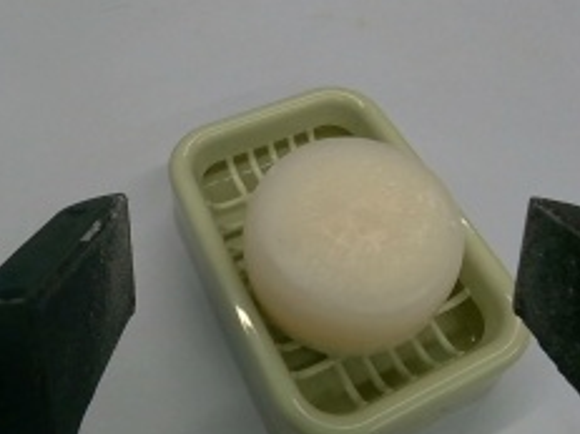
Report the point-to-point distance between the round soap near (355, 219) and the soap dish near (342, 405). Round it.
6 cm or so.
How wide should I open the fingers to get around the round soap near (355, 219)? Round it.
It's about 6 cm across.
